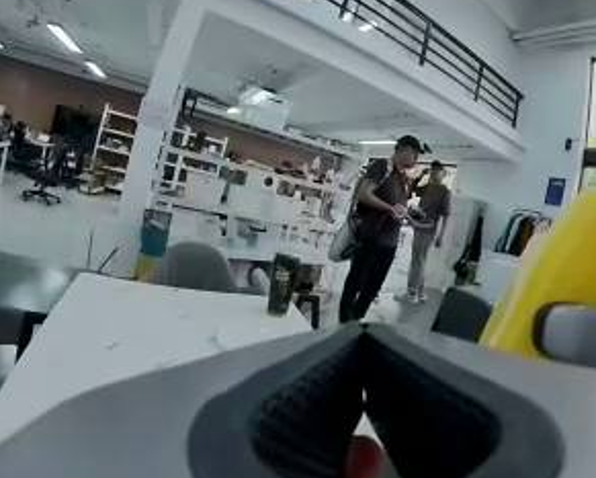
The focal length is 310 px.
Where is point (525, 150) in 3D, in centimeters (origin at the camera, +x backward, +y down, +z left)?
(-406.8, -132.8, -371.2)

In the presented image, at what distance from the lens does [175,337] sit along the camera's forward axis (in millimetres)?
762

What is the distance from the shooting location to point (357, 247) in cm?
244.8

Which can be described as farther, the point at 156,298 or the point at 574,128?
the point at 574,128

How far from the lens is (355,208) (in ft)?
7.74

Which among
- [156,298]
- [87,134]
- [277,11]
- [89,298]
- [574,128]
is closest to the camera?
[89,298]

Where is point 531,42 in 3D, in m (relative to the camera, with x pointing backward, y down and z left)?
(-3.625, -3.267, -3.955)

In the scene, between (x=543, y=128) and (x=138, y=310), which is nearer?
(x=138, y=310)

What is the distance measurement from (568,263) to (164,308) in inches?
36.74

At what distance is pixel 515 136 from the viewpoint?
384.1 centimetres

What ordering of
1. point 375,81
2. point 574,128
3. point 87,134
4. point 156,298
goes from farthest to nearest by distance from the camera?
1. point 87,134
2. point 574,128
3. point 375,81
4. point 156,298

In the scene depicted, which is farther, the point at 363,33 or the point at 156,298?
the point at 363,33

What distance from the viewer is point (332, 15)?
2387 millimetres

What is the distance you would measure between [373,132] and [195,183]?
3688mm

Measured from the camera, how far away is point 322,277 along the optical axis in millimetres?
3621

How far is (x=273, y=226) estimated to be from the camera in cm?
317.3

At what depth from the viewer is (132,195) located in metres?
2.39

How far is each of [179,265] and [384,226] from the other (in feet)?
5.00

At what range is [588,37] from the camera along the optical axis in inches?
109.46

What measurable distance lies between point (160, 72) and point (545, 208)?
5234 mm

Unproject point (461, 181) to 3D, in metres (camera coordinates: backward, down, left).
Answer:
(-5.074, -0.978, -2.985)

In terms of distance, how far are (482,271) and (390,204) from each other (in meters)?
0.83

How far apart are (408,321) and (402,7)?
3.72m
